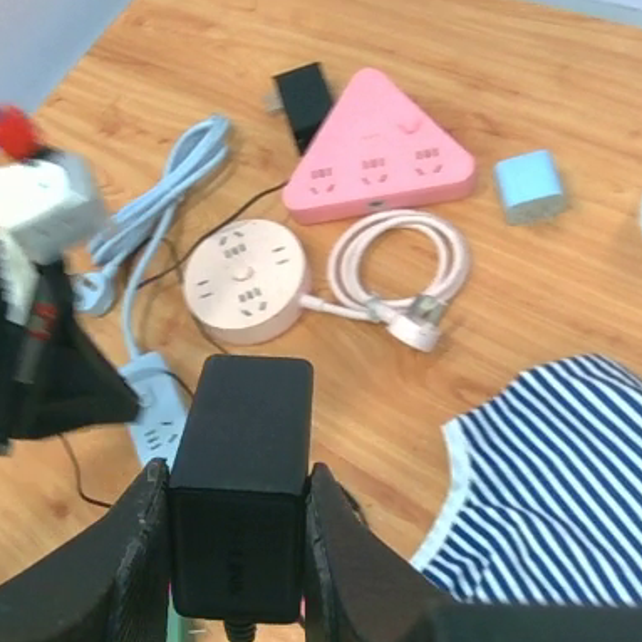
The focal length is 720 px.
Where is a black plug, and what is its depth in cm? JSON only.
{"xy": [240, 458], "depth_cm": 13.3}
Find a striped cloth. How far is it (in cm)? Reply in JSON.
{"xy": [610, 508], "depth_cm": 43.5}
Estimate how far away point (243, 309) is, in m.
0.56
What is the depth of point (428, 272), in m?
0.56
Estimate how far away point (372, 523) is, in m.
0.49
